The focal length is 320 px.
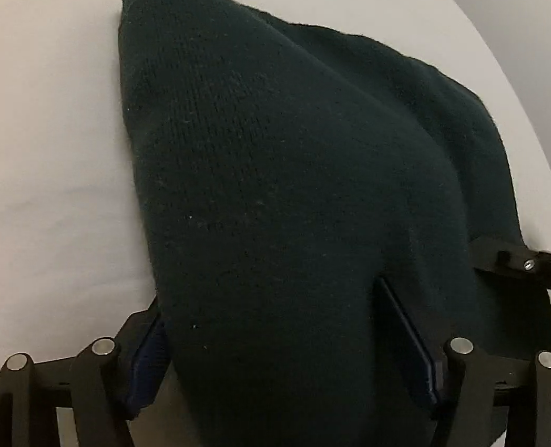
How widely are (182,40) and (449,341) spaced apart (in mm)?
127

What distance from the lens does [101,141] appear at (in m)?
0.113

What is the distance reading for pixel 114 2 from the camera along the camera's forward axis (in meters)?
0.133

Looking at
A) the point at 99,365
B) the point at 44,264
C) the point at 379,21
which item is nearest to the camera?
the point at 99,365

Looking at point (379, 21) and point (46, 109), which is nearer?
point (46, 109)

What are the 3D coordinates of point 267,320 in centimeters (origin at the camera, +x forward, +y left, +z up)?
(8.5, 0.2, -2.6)

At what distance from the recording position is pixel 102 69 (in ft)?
0.397

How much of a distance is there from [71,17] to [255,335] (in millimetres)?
176

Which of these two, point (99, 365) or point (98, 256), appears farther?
point (98, 256)

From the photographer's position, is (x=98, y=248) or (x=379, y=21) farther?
(x=379, y=21)

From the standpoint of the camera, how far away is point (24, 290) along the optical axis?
0.083 m

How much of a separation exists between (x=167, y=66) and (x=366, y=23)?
203mm

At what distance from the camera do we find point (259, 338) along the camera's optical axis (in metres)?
0.083

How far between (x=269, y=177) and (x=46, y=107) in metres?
0.102

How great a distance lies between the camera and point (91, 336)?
0.296 feet

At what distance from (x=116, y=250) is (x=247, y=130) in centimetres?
6.2

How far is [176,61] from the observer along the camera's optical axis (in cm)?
9.7

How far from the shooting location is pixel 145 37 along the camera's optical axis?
0.102 meters

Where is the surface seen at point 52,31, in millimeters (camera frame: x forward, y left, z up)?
(113, 115, 94)

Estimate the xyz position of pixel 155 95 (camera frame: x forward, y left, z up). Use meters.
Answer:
(0.097, 0.041, 0.042)

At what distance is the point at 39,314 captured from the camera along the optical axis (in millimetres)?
84

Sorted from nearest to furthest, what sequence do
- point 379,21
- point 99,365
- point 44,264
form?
1. point 99,365
2. point 44,264
3. point 379,21

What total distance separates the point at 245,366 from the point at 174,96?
84 mm
